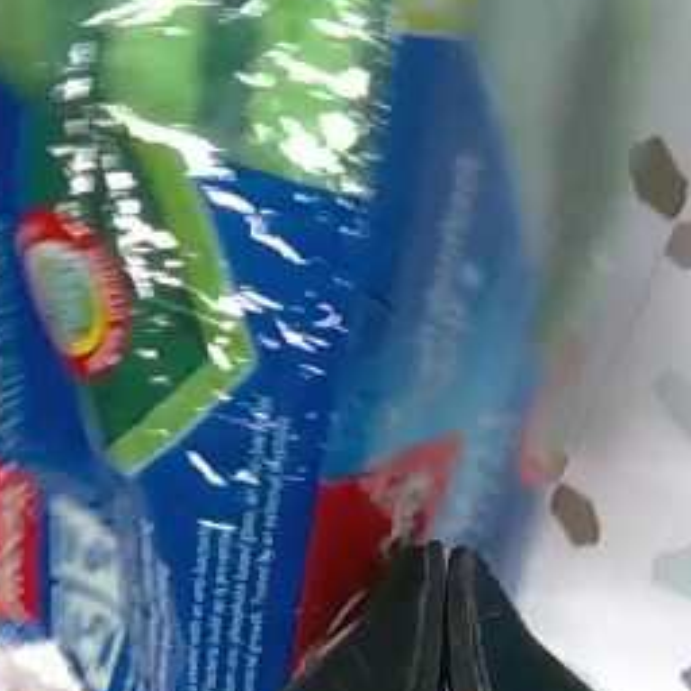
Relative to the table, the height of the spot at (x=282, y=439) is 7.8 centimetres.
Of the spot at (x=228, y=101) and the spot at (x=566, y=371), the spot at (x=228, y=101) is higher.
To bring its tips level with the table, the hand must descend 5.9 centimetres.
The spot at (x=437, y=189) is 6.3 centimetres above the table.
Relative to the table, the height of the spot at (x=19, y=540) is 7.3 centimetres.
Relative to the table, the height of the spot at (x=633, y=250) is 0.0 centimetres.
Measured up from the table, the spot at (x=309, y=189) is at 7.4 centimetres.
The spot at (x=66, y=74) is 7.1 centimetres above the table.
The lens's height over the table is 18.2 centimetres.
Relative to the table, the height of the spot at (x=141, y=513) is 7.7 centimetres.
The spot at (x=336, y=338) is 7.6 centimetres above the table.
